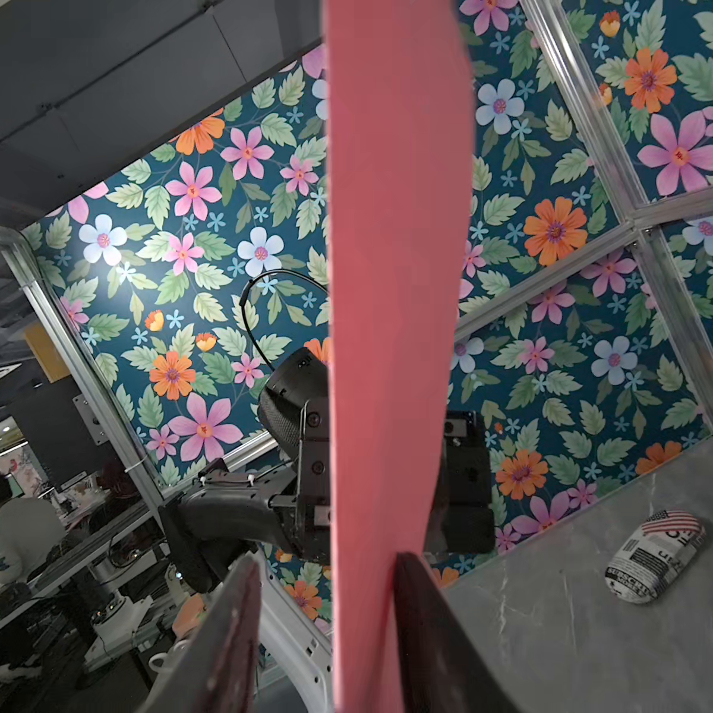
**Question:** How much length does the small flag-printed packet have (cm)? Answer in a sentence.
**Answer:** The longest visible dimension of the small flag-printed packet is 16.7 centimeters.

